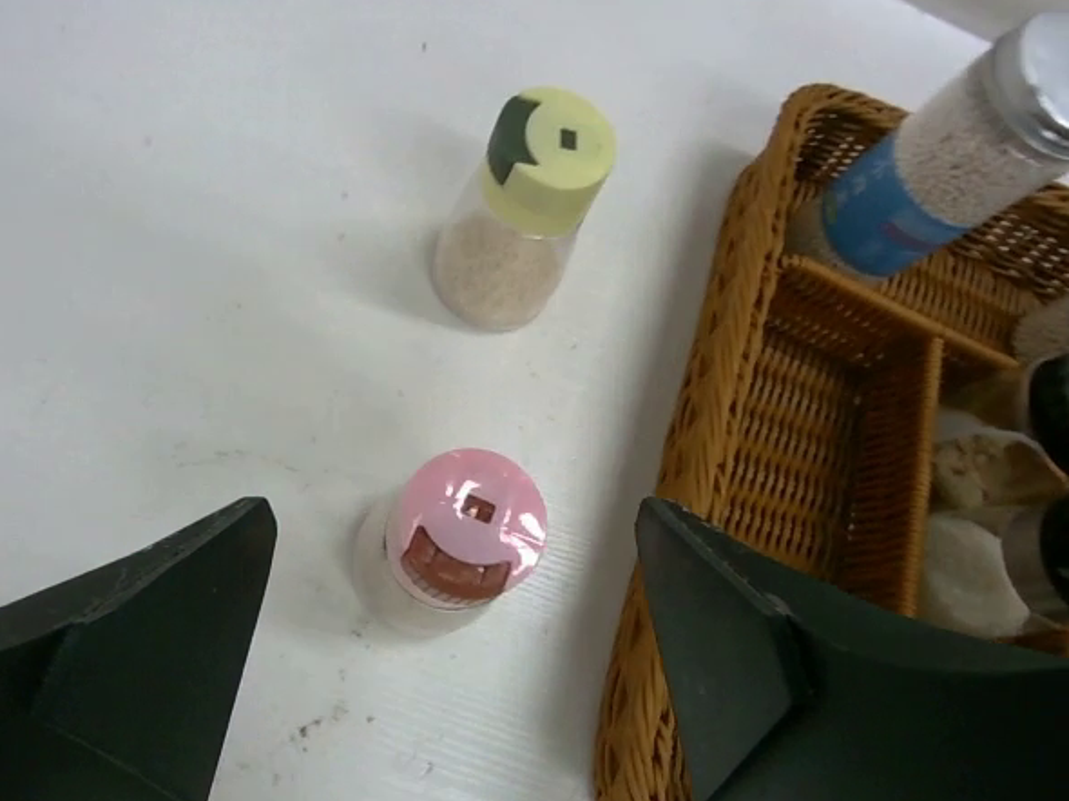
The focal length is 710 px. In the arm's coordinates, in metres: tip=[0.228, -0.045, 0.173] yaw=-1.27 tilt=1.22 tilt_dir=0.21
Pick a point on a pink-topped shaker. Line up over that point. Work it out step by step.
Pink-topped shaker: at (468, 535)
Spot straight below the gripper: (407, 562)
Gap right in the image ≈ 0.017 m
Gap up in the image ≈ 0.007 m
Image right, in the arm's axes = (cos(yaw), sin(yaw)) = (cos(-1.27), sin(-1.27)) = (0.296, -0.955)
Image up, in the arm's axes = (-sin(yaw), cos(yaw)) = (0.955, 0.296)
Move = gap right × image right + gap up × image up = 0.017 × (0.296, -0.955) + 0.007 × (0.955, 0.296) = (0.012, -0.014) m
Goal = tip + move = (0.228, -0.045) + (0.012, -0.014) = (0.240, -0.059) m
Length of the move = √(0.012² + (-0.014)²) = 0.018 m
Lined up to begin with (within 0.02 m)? 0.018 < 0.02, so yes
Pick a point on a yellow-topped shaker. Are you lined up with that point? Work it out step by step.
Yellow-topped shaker: at (526, 209)
Spot straight below the gripper: (407, 562)
Gap right in the image ≈ 0.044 m
Gap up in the image ≈ 0.137 m
Image right, in the arm's axes = (cos(yaw), sin(yaw)) = (cos(-1.27), sin(-1.27)) = (0.296, -0.955)
Image up, in the arm's axes = (-sin(yaw), cos(yaw)) = (0.955, 0.296)
Move = gap right × image right + gap up × image up = 0.044 × (0.296, -0.955) + 0.137 × (0.955, 0.296) = (0.144, -0.001) m
Goal = tip + move = (0.228, -0.045) + (0.144, -0.001) = (0.372, -0.046) m
Length of the move = √(0.144² + (-0.001)²) = 0.144 m
Lined up (within 0.02 m)? 0.144 ≥ 0.02, so no
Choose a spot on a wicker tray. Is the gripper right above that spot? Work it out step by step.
Wicker tray: at (707, 408)
Spot straight below the gripper: (407, 562)
Gap right in the image ≈ 0.132 m
Gap up in the image ≈ 0.074 m
Image right, in the arm's axes = (cos(yaw), sin(yaw)) = (cos(-1.27), sin(-1.27)) = (0.296, -0.955)
Image up, in the arm's axes = (-sin(yaw), cos(yaw)) = (0.955, 0.296)
Move = gap right × image right + gap up × image up = 0.132 × (0.296, -0.955) + 0.074 × (0.955, 0.296) = (0.110, -0.104) m
Goal = tip + move = (0.228, -0.045) + (0.110, -0.104) = (0.338, -0.149) m
Length of the move = √(0.110² + (-0.104)²) = 0.151 m
Lined up (within 0.02 m)? 0.151 ≥ 0.02, so no
